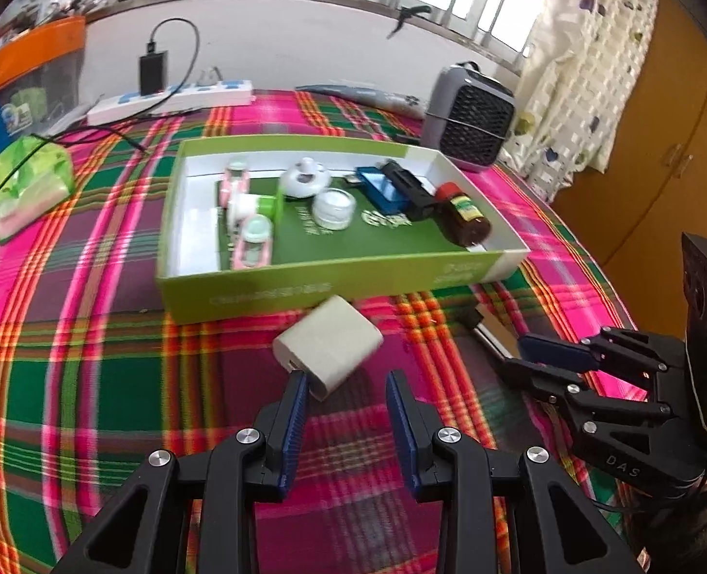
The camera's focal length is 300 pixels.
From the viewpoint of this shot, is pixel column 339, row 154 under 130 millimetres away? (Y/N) N.
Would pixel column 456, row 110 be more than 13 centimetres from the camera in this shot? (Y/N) Y.
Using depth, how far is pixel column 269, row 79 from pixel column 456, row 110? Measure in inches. 17 inches.
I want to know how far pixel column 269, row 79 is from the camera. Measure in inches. 20 inches.
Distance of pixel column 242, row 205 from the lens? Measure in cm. 16 centimetres.
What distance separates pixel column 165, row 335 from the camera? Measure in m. 0.12 metres.
